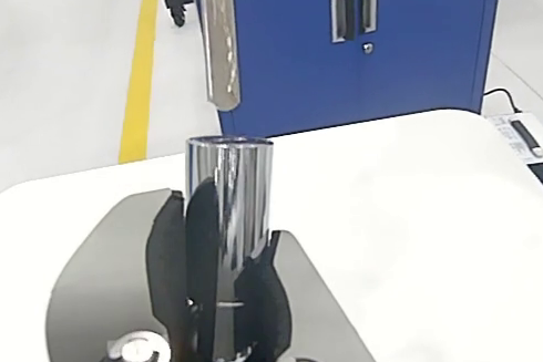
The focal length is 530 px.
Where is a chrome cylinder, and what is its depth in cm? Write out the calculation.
Pixel: (228, 173)
Edges: (187, 249), (265, 252)
Span in pixels = √((265 − 187)² + (252 − 249)²) = 78 px
True span ≈ 1.8 cm
Distance from the camera = focal length × true span ÷ span in pixels = 530 × 1.8 ÷ 78 = 12.2 cm
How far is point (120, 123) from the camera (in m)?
2.00
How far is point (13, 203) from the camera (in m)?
0.64
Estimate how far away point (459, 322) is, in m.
0.41
